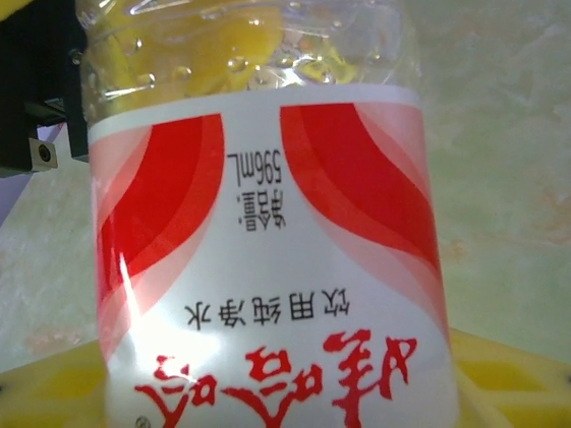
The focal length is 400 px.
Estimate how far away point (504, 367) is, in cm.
6.9
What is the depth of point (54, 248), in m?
0.431
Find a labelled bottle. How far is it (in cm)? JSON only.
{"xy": [270, 288], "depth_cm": 5.3}
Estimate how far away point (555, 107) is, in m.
0.200
